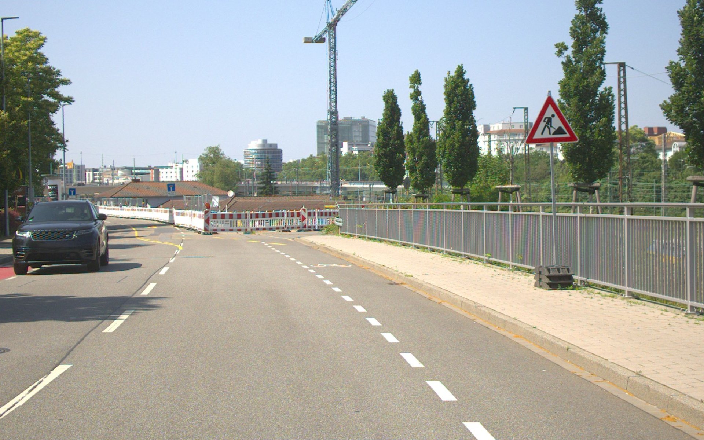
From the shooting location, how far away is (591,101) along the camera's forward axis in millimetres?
25415

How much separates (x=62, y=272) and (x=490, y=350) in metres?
17.1

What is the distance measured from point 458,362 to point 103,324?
217 inches

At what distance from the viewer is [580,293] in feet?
59.9

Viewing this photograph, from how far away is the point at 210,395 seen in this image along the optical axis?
9.97 meters

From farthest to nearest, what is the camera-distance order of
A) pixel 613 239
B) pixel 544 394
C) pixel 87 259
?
pixel 87 259
pixel 613 239
pixel 544 394

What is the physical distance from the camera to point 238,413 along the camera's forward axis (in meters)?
9.07

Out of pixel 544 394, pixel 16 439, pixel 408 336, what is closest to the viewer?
pixel 16 439

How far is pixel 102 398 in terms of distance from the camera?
9752 millimetres

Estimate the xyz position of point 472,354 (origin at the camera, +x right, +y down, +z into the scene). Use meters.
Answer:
(1.23, 1.39, 12.62)

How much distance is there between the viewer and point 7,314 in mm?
17532

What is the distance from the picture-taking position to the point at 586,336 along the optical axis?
43.4 feet

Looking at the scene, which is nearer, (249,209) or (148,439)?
(148,439)

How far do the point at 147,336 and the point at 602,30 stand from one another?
48.3 ft

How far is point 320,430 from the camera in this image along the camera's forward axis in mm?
8393

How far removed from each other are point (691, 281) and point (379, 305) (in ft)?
16.5

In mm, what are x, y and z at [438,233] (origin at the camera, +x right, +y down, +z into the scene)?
(2426, 495, 34352)

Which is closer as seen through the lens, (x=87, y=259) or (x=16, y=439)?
(x=16, y=439)

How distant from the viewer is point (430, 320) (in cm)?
1631

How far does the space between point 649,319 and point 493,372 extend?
3.90 metres

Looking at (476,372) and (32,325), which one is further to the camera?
(32,325)

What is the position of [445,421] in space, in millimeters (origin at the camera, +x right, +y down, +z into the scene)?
(668, 1427, 8777)

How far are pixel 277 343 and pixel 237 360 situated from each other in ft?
4.44
